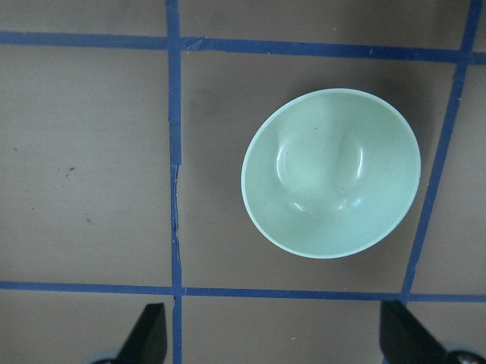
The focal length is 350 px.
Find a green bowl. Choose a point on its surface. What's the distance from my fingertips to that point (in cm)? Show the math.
Where the fingertips would meet: at (270, 309), depth: about 16.0 cm
Green bowl: at (331, 171), depth: about 31.5 cm
Ahead = object depth - fingertip depth = 31.5 - 16.0 = 15.5 cm
Right of the fingertips: about 6.6 cm
Down from the fingertips: about -6.7 cm
Distance = sqrt(ahead^2 + right^2 + down^2) = sqrt(15.5^2 + 6.6^2 + (-6.7)^2) = 18.1 cm
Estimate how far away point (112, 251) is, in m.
0.347
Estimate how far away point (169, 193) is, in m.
0.327
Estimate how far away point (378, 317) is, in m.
0.382
